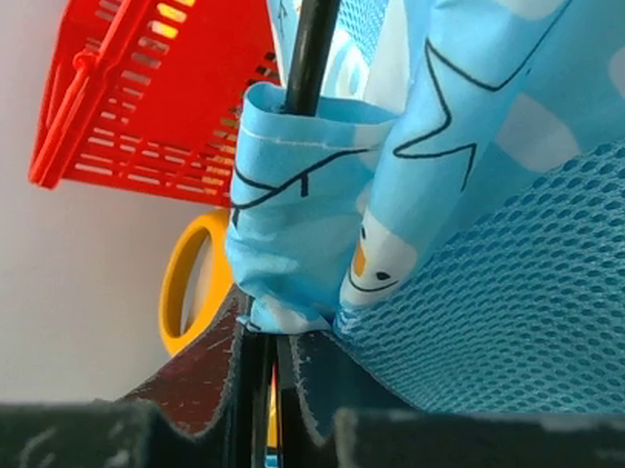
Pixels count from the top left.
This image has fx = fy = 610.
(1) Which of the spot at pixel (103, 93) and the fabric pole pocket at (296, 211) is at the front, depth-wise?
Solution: Going with the fabric pole pocket at (296, 211).
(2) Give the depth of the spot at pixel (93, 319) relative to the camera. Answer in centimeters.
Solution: The camera is 73.9 cm from the spot at pixel (93, 319).
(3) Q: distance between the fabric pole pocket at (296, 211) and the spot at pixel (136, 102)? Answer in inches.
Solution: I'd say 17.4 in.
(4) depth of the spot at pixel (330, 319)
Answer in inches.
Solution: About 4.5 in from the camera.
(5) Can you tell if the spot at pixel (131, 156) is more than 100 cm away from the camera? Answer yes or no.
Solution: No
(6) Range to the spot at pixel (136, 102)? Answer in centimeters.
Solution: I'd say 50.4 cm.
